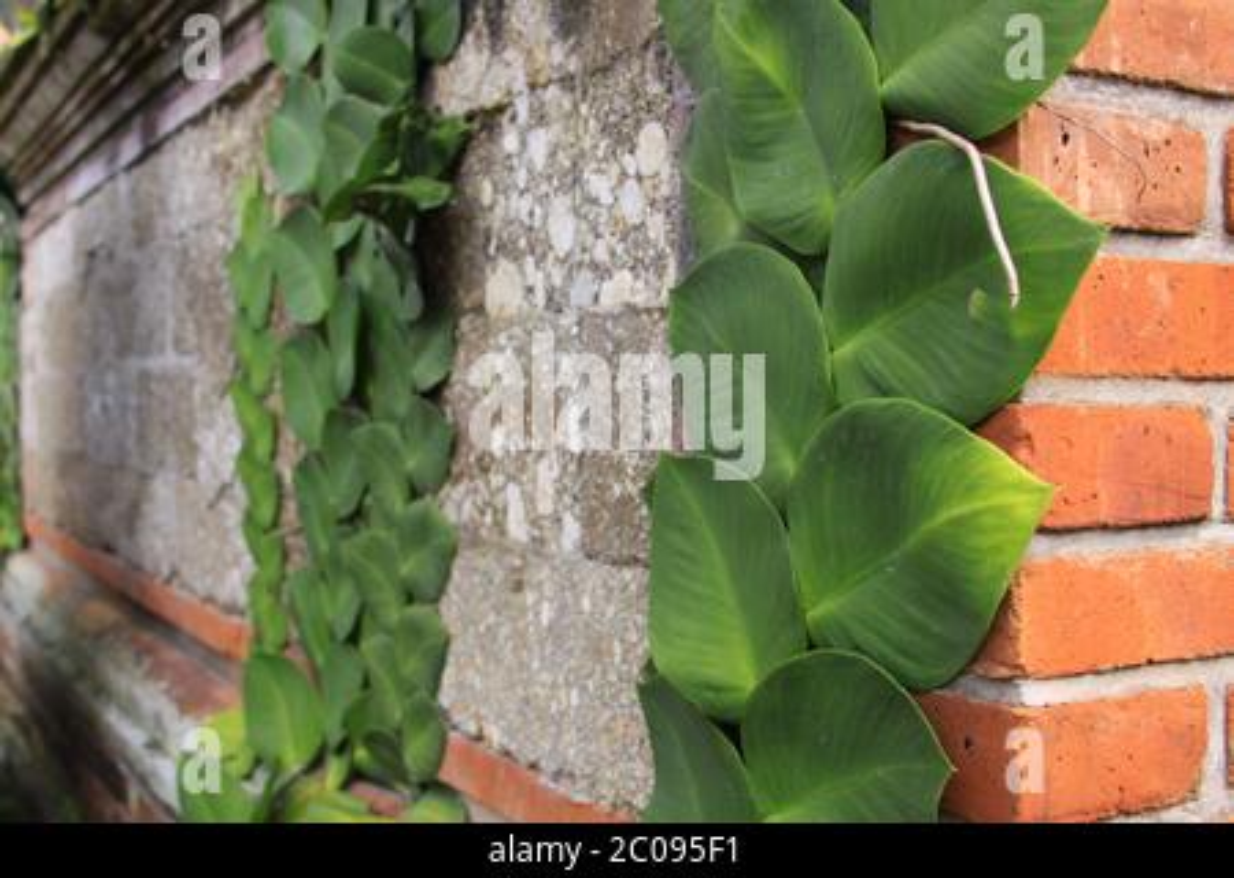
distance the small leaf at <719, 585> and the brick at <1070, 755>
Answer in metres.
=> 0.219
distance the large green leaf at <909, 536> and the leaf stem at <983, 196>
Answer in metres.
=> 0.171
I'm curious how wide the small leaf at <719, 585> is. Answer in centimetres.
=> 7.5
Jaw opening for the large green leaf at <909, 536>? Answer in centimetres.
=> 11.8
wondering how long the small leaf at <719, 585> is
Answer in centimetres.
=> 13.9
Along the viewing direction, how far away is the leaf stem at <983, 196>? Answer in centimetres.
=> 110.5
